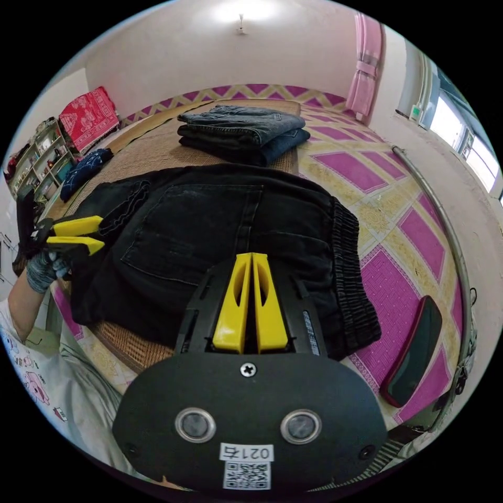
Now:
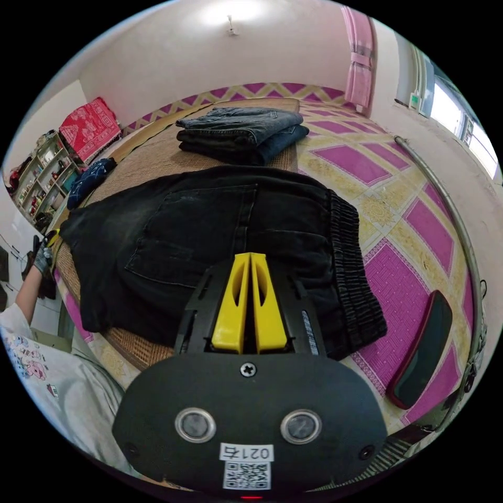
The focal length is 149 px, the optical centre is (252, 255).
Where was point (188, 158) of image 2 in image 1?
[188, 153]
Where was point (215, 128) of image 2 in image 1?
[218, 125]
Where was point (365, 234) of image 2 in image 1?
[361, 240]
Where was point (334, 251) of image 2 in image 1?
[335, 257]
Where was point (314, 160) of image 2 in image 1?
[314, 165]
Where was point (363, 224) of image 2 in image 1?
[360, 230]
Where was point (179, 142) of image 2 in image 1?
[179, 137]
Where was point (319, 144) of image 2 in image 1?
[320, 149]
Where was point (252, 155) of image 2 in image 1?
[255, 156]
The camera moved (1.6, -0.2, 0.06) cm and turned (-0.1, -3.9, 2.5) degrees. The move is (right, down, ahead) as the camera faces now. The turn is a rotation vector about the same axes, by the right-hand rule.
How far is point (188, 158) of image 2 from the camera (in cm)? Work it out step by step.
Same point in image 1: (188, 153)
Lens distortion: too large to triangulate
Depth by eye ≈ 38.3 cm
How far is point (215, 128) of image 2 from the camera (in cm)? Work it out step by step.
Same point in image 1: (218, 125)
Lens distortion: too large to triangulate
Depth by eye ≈ 30.1 cm
